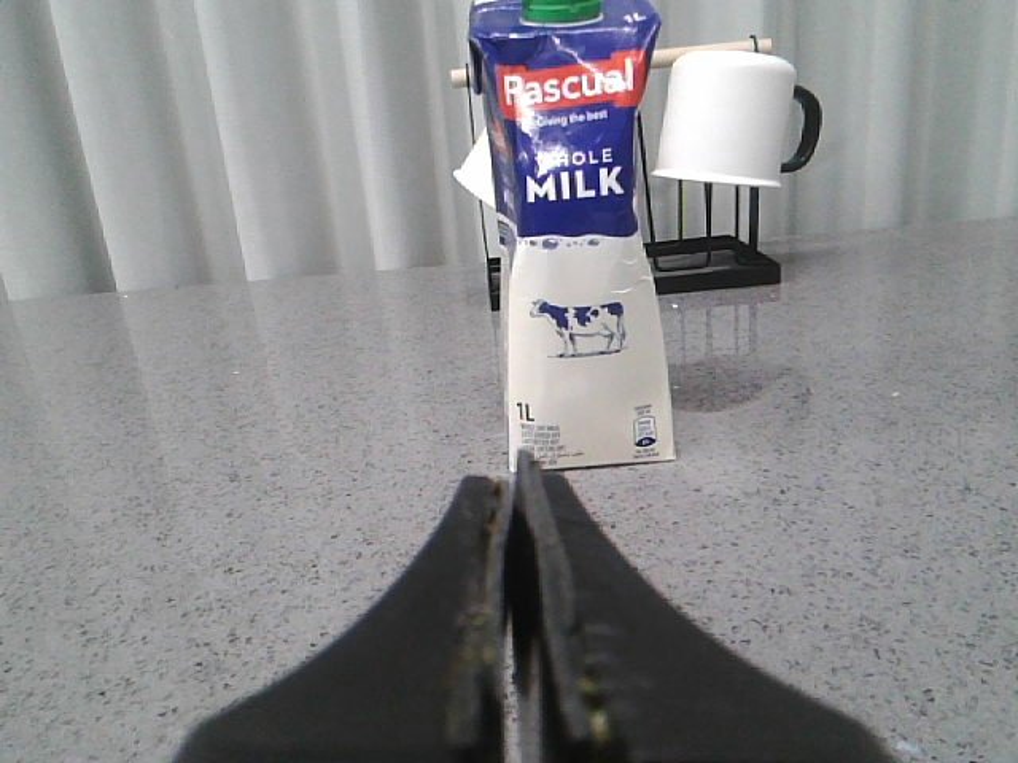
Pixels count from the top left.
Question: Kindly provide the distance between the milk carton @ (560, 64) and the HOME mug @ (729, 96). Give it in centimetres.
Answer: 29cm

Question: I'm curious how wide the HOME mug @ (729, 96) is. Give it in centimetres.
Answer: 9cm

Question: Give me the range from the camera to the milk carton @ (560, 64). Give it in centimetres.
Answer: 29cm

